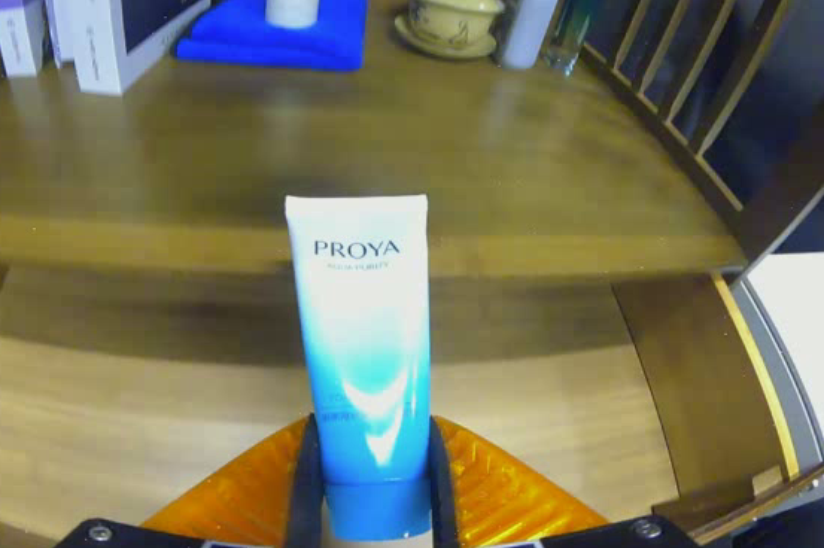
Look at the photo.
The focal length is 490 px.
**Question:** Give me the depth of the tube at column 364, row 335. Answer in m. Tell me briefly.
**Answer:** Somewhere near 0.115 m.

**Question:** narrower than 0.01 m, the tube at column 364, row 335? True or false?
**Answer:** false

